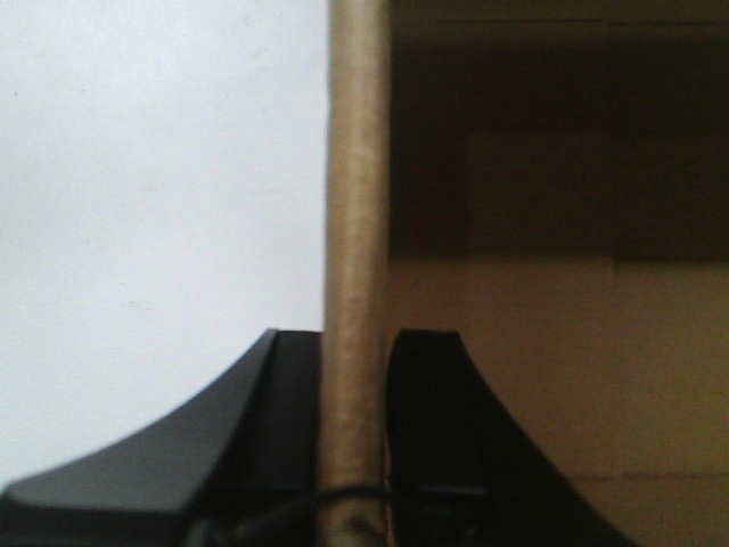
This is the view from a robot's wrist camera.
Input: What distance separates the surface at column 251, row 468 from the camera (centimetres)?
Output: 7.6
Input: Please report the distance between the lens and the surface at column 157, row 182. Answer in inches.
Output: 14.1
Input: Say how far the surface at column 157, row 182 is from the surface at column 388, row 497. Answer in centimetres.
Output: 32.0
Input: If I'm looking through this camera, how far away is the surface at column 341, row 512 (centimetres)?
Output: 7.6
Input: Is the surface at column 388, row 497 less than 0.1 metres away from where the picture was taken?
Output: Yes.
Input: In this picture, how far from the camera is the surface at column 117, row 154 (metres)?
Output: 0.360
